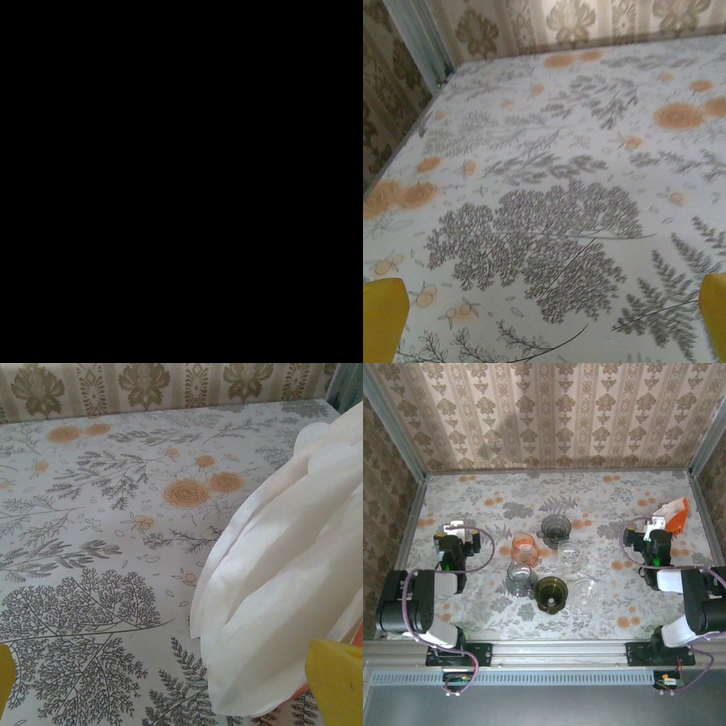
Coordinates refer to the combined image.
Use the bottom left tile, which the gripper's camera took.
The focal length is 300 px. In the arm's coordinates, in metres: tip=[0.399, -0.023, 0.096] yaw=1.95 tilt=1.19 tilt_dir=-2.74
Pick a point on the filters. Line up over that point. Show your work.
Filters: at (306, 567)
Going straight down, the gripper lands at: (166, 719)
Offset right in the image ≈ 0.057 m
Offset up in the image ≈ 0.032 m
Image right, in the arm's axes = (cos(yaw), sin(yaw)) = (cos(1.95), sin(1.95)) = (-0.370, 0.929)
Image up, in the arm's axes = (-sin(yaw), cos(yaw)) = (-0.929, -0.370)
Move = offset right · image right + offset up · image up = 0.057 · (-0.370, 0.929) + 0.032 · (-0.929, -0.370) = (-0.051, 0.041) m
New position = tip + move = (0.399, -0.023) + (-0.051, 0.041) = (0.348, 0.018) m
Length of the move = √((-0.051)² + 0.041²) = 0.065 m
Lined up before the move (within 0.02 m)? 0.065 ≥ 0.02, so no
